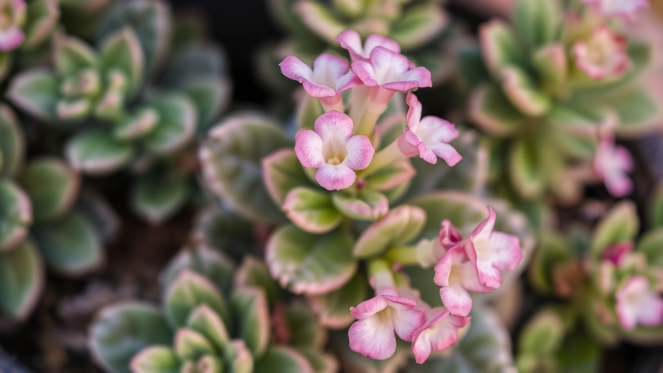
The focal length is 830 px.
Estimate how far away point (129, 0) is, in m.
0.213
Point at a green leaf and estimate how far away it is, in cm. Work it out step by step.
Location: (243, 163)
Edges: (236, 115), (249, 217)
Apparent size = √((249 - 236)² + (217 - 115)²) = 103 px
True size ≈ 2.2 cm
Depth = focal length × true size / apparent size = 830 × 2.2 / 103 = 17.7 cm
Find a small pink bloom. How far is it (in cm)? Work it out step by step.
Location: (322, 78)
Edges: (279, 63), (360, 83)
Apparent size = √((360 - 279)² + (83 - 63)²) = 83 px
True size ≈ 1.4 cm
Depth = focal length × true size / apparent size = 830 × 1.4 / 83 = 14.0 cm
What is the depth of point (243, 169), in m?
0.175
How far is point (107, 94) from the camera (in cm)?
19.5
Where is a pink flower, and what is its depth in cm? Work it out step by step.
Location: (493, 251)
Edges: (488, 206), (497, 288)
Apparent size = √((497 - 488)² + (288 - 206)²) = 82 px
True size ≈ 1.4 cm
Depth = focal length × true size / apparent size = 830 × 1.4 / 82 = 14.2 cm
